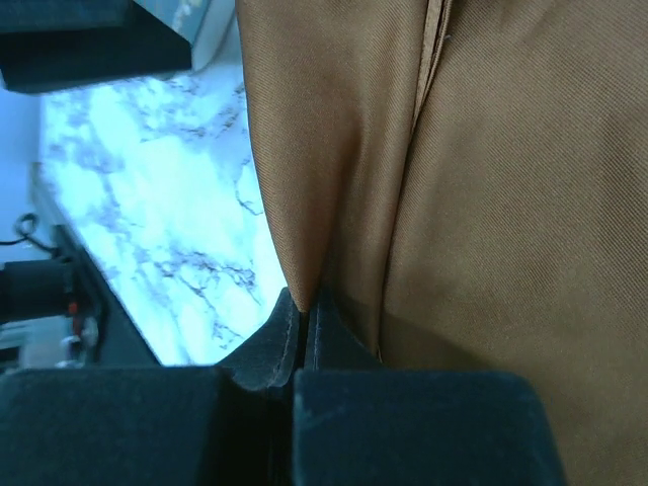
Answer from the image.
Operator: hmm, the cloth @ <451, 151>... left of my hand or right?
1: right
2: left
Robot: 1
Operator: Tell me the distance between the camera and the cloth @ <451, 151>.
1: 12.0 centimeters
2: 24.2 centimeters
Robot: 1
